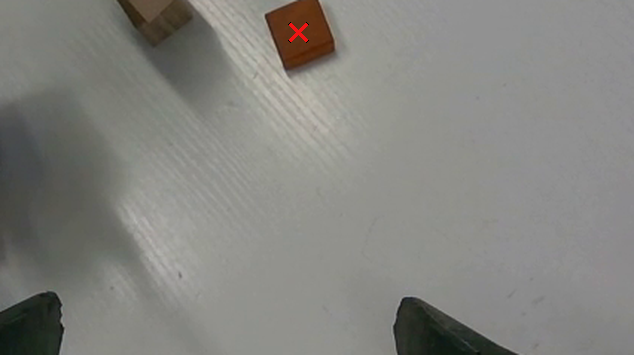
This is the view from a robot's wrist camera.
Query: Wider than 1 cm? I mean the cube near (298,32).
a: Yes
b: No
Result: a
